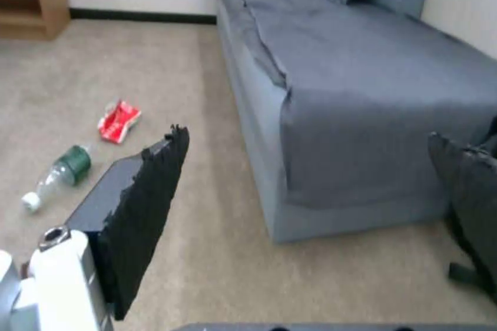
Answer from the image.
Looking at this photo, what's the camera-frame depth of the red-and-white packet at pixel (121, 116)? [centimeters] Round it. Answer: Maybe 94 centimeters.
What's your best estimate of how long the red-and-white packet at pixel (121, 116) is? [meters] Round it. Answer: Estimated 0.14 meters.
